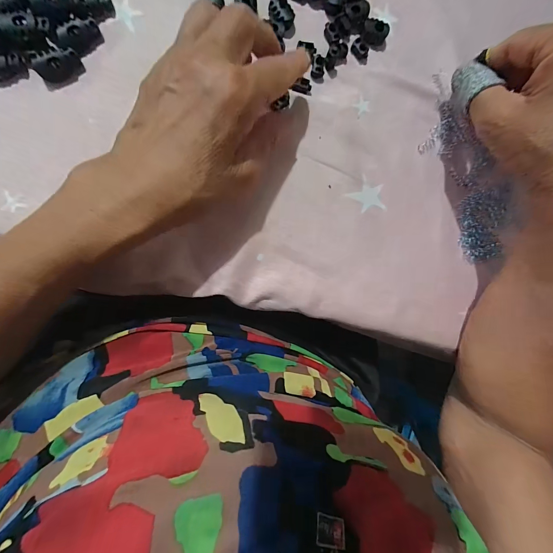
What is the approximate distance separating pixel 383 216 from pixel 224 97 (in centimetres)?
16.0

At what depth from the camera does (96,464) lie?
127 millimetres

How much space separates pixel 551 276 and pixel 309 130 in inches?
8.00

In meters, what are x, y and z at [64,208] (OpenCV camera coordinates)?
(-0.113, -0.036, 0.151)

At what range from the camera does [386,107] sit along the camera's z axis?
0.790 ft

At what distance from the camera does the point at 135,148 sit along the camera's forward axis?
0.149 meters

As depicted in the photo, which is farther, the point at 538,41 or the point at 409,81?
the point at 409,81

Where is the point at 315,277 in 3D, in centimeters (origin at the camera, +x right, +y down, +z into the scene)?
(3.2, 0.0, 23.2)

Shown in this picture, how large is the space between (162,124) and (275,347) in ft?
0.584

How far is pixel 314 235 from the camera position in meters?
0.232

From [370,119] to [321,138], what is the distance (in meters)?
0.047

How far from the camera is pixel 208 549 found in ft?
0.340

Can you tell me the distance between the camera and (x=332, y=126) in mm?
234

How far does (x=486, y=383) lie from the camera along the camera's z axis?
8.84 inches

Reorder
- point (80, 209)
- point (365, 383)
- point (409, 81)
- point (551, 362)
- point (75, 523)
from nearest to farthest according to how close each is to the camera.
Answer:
point (75, 523)
point (80, 209)
point (551, 362)
point (409, 81)
point (365, 383)

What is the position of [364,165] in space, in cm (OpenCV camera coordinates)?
(7.5, -9.4, 23.9)

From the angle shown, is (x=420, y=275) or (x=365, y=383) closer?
(x=420, y=275)

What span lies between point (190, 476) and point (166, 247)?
15.1 cm

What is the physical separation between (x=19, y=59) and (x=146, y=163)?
0.141 metres

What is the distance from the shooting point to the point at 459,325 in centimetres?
26.0

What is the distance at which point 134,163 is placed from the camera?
0.485 feet

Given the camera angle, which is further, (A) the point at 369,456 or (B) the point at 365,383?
(B) the point at 365,383

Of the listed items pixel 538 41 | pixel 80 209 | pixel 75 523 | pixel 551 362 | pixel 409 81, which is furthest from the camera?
pixel 409 81
